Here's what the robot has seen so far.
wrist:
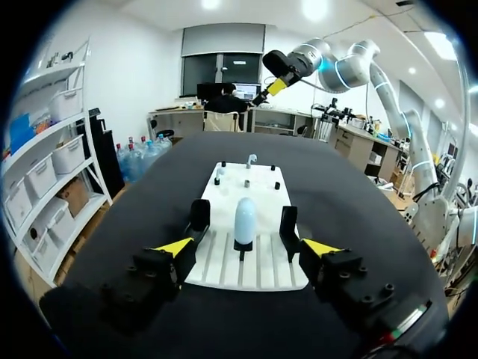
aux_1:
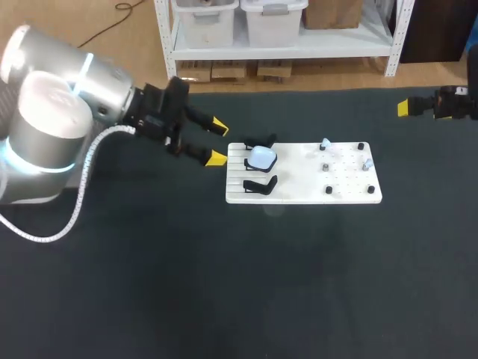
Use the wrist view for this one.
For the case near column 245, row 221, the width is 2 cm.
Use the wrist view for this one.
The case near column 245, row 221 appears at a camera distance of 17 cm.
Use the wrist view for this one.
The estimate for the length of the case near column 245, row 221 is 5 cm.
